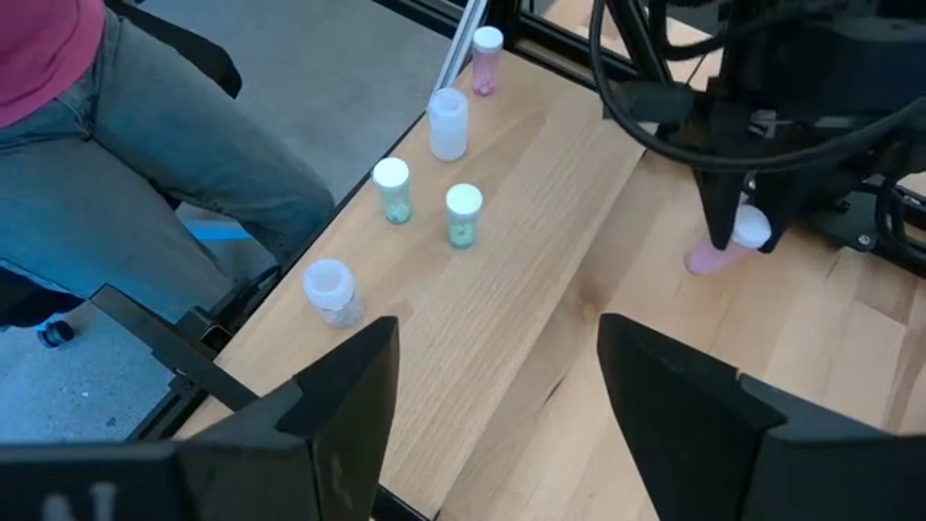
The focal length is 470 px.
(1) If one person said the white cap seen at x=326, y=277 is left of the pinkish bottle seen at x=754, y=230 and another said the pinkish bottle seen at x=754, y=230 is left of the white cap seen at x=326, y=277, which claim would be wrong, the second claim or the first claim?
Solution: the second claim
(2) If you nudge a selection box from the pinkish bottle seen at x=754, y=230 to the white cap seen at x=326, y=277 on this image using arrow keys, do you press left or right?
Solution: left
